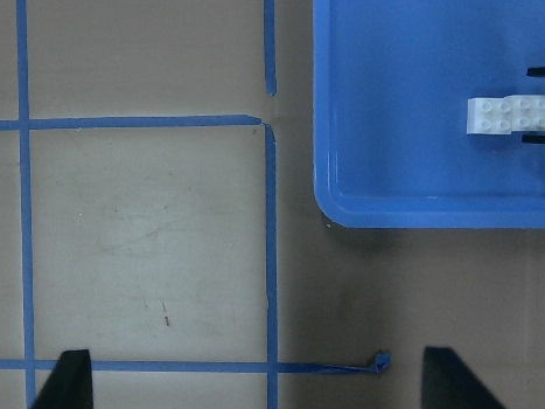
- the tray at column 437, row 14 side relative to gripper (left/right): right
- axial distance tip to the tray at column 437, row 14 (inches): 14
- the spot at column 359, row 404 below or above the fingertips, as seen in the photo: below
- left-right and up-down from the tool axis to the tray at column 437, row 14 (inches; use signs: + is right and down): (7, -6)
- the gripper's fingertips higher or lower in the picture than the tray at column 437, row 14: lower
